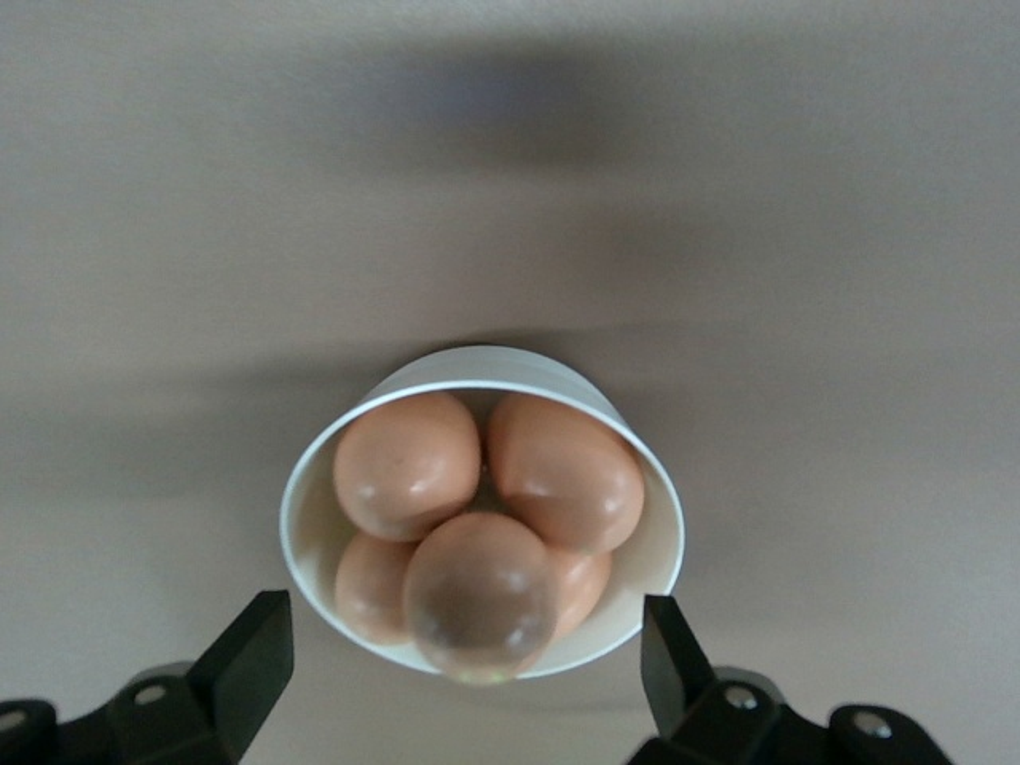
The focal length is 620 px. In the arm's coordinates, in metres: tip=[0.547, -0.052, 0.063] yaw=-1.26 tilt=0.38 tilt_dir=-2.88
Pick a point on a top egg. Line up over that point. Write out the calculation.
Top egg: at (478, 593)
Spot straight below the gripper: (473, 609)
Offset right in the image: about 0.002 m
Offset up in the image: about 0.010 m
Image right, in the arm's axes = (cos(yaw), sin(yaw)) = (cos(-1.26), sin(-1.26)) = (0.306, -0.952)
Image up, in the arm's axes = (-sin(yaw), cos(yaw)) = (0.952, 0.306)
Move = offset right * image right + offset up * image up = 0.002 * (0.306, -0.952) + 0.010 * (0.952, 0.306) = (0.010, 0.001) m
New position = tip + move = (0.547, -0.052) + (0.010, 0.001) = (0.557, -0.051) m
Length of the move = sqrt(0.010^2 + 0.001^2) = 0.010 m
Already lined up (within 0.02 m)? 0.010 < 0.02, so yes
